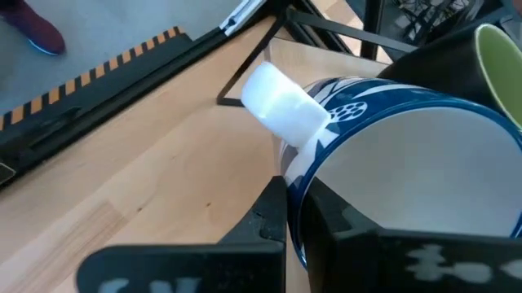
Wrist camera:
**With two side-by-side cameras at this spot, which would have the smaller pixel offset between views: the mug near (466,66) or the handle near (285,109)?**
the mug

**If the mug and the handle got mixed up and traded places, where would the handle sit relative to the mug afterward, right or left?**
right

**If the handle were turned to face away from the mug, which way would it face in the image, left or right?**
left

**Pulled directly away from the camera, would the handle lead the way ahead of the mug?**
no

